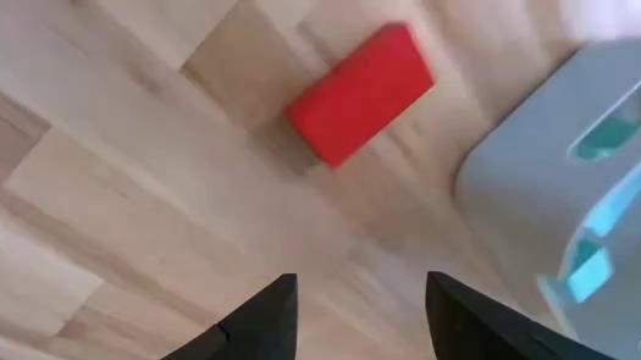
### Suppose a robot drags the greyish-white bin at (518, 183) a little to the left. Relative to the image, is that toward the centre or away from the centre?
toward the centre

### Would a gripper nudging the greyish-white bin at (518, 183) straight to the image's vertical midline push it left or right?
left

